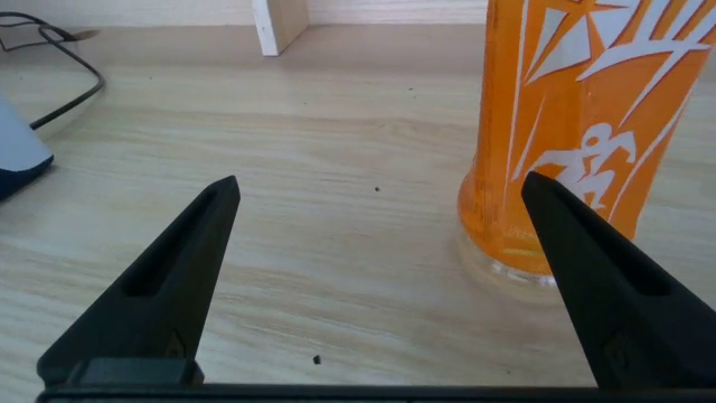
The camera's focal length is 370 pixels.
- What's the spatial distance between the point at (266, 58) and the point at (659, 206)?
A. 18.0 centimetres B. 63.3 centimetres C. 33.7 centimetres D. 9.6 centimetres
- C
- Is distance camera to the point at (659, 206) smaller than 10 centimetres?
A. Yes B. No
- B
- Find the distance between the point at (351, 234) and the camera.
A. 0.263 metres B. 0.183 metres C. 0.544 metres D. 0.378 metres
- B
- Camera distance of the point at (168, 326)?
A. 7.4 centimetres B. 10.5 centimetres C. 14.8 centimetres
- A
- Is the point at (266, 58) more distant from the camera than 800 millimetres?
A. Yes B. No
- B
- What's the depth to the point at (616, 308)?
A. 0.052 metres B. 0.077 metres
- B
